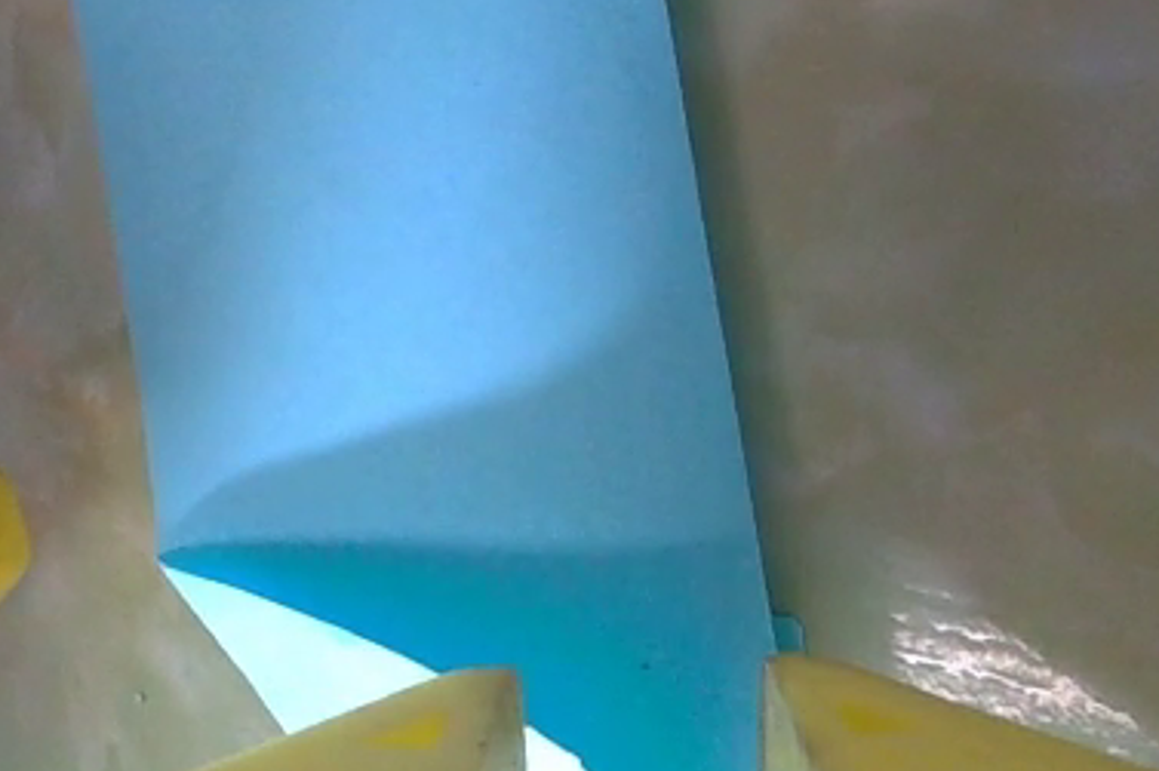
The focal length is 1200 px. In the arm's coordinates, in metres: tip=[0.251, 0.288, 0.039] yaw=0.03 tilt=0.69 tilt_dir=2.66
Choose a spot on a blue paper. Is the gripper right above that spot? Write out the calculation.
Blue paper: at (441, 428)
Where the gripper would land: (801, 598)
Gap right in the image ≈ -0.044 m
Gap up in the image ≈ 0.011 m
Image right, in the arm's axes = (cos(yaw), sin(yaw)) = (cos(0.03), sin(0.03)) = (1.000, 0.030)
Image up, in the arm's axes = (-sin(yaw), cos(yaw)) = (-0.030, 1.000)
Move = gap right × image right + gap up × image up = -0.044 × (1.000, 0.030) + 0.011 × (-0.030, 1.000) = (-0.044, 0.010) m
Goal = tip + move = (0.251, 0.288) + (-0.044, 0.010) = (0.207, 0.298) m
Length of the move = √((-0.044)² + 0.010²) = 0.045 m
Lined up (within 0.02 m)? 0.045 ≥ 0.02, so no
